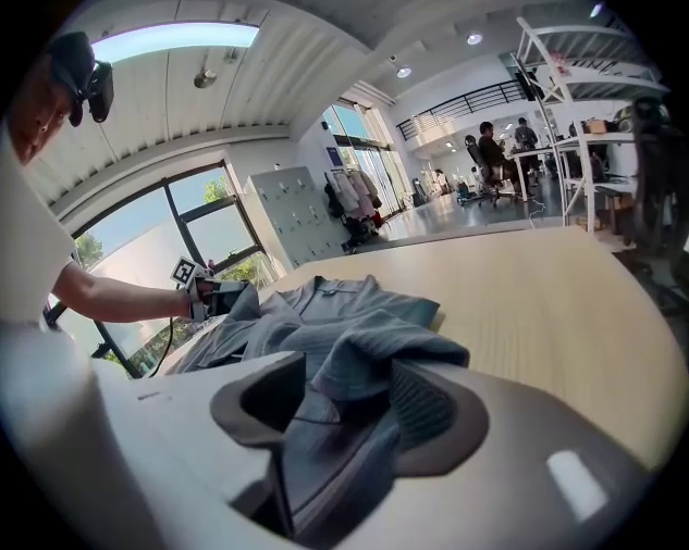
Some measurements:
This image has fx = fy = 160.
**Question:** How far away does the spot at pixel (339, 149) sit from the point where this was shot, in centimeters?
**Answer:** around 318.9cm

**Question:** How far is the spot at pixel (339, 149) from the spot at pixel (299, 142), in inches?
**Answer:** around 40.7in

